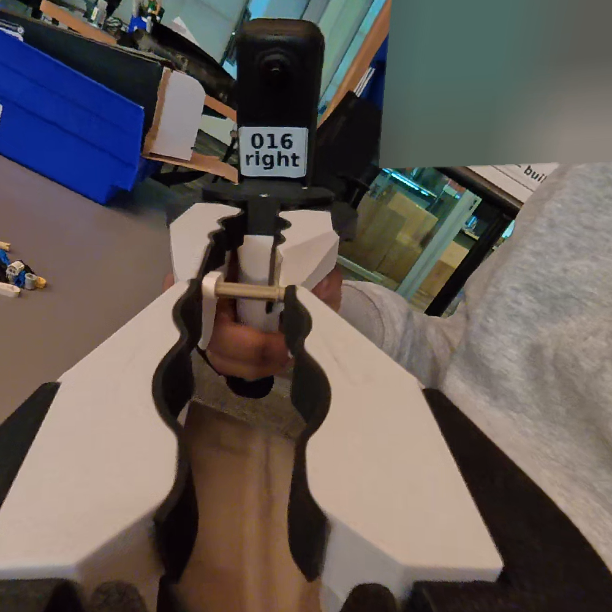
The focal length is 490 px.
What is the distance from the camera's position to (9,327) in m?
0.246

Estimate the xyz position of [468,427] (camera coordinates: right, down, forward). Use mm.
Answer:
(27, 22, 88)

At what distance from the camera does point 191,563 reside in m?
0.191

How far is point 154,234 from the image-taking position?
1.598 ft

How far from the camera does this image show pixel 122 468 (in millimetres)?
72

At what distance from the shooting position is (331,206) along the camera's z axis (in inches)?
10.44

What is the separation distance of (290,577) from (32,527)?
18.1 centimetres

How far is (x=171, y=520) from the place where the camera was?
67 mm

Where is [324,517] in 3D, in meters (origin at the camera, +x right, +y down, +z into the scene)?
(0.002, 0.030, 0.069)

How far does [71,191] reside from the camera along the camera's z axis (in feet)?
1.525

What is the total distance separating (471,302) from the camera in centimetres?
37.0

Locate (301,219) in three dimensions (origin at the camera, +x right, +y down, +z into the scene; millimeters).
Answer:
(-4, -38, 230)

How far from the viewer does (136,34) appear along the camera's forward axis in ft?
5.104
